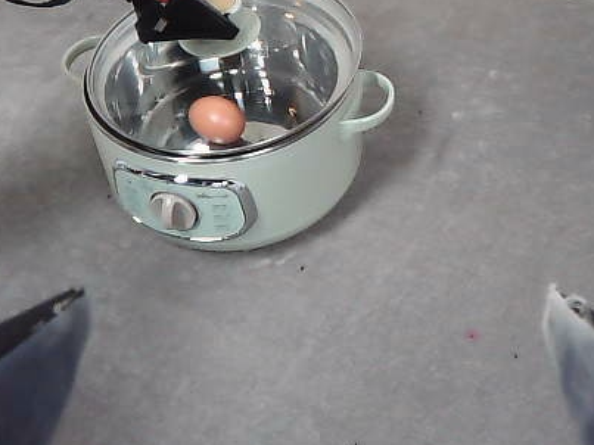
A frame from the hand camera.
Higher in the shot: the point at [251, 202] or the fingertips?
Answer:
the point at [251, 202]
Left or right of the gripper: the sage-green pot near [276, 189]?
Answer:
left
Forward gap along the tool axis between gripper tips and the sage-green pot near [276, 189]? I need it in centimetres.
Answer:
38.2
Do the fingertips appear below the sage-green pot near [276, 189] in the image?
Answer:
yes
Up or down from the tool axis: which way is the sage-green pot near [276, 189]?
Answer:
down
